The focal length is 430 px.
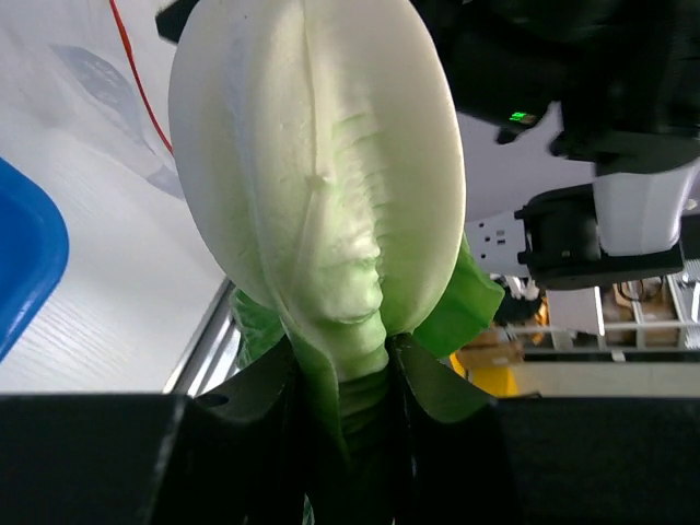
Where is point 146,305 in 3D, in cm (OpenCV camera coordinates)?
(-20.6, 4.7, 43.1)

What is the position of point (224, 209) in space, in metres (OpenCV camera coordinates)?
(-0.029, -0.011, 0.098)

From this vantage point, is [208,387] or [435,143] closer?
[435,143]

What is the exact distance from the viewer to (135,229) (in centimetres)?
43.1

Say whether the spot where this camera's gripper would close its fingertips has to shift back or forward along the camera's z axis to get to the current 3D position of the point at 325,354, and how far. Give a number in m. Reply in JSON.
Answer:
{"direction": "back", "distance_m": 0.055}

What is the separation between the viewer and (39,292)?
23.8 cm

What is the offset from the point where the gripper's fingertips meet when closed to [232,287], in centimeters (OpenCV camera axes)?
(-14.8, 1.8, 39.4)

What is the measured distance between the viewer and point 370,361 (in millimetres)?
98

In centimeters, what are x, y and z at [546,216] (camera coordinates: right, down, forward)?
(19.0, -4.2, 41.1)

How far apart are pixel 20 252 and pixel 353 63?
237mm

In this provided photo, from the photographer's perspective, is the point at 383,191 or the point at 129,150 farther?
the point at 129,150

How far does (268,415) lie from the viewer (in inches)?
2.44

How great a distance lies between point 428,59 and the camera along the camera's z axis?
0.094 metres

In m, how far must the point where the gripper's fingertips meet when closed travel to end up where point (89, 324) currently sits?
0.329

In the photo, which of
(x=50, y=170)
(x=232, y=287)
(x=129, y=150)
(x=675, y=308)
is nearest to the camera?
(x=50, y=170)

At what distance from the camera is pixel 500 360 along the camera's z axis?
342.4 centimetres

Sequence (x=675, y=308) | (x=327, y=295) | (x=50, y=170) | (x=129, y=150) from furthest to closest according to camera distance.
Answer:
(x=675, y=308), (x=129, y=150), (x=50, y=170), (x=327, y=295)

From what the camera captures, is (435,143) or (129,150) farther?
(129,150)

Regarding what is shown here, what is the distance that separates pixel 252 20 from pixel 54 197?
14.41 inches

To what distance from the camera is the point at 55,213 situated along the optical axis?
25.1 centimetres

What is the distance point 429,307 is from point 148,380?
0.394 meters

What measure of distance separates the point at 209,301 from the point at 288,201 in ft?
1.473

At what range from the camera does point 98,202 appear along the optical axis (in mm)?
400

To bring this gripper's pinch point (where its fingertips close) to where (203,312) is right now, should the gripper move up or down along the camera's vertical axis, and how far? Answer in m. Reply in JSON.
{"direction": "down", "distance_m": 0.044}

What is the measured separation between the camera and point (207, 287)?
506mm

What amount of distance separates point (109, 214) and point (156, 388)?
0.179 m
